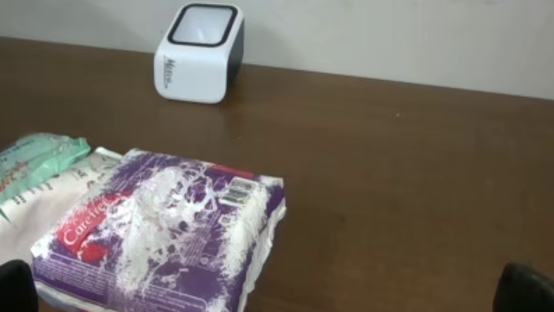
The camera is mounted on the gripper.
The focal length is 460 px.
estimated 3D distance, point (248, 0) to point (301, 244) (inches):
14.7
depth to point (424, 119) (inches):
20.8
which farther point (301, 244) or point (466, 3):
point (466, 3)
